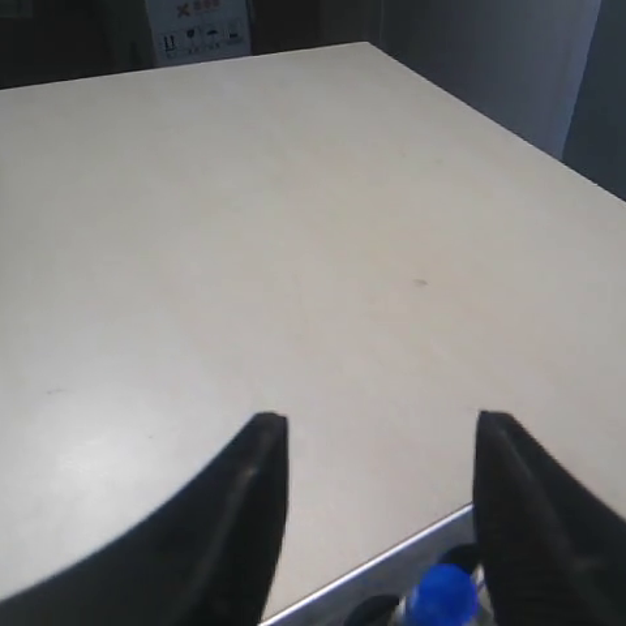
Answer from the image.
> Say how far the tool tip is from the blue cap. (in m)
Around 0.031 m
